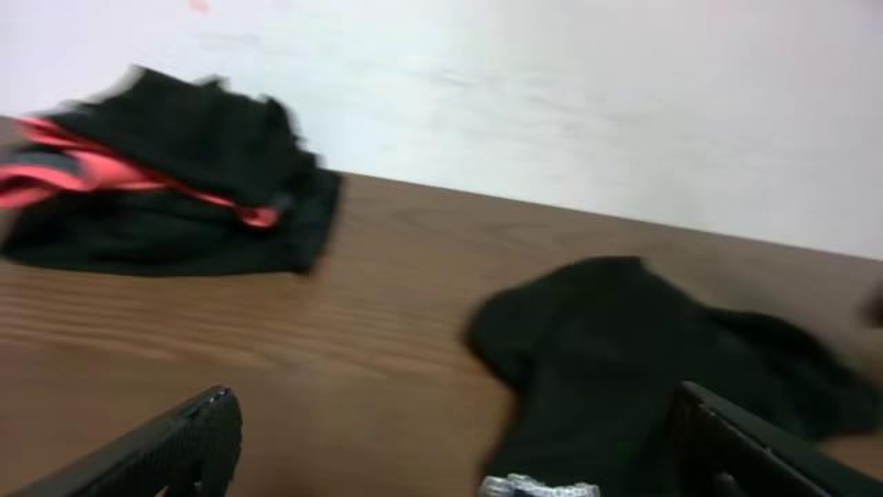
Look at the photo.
> If this photo were printed across a two-page spread, which page would the garment at 167,184 be on, left or right?
[A] left [B] right
A
> Would cropping away the right half of this picture keep the garment at 167,184 in view?
[A] no [B] yes
B
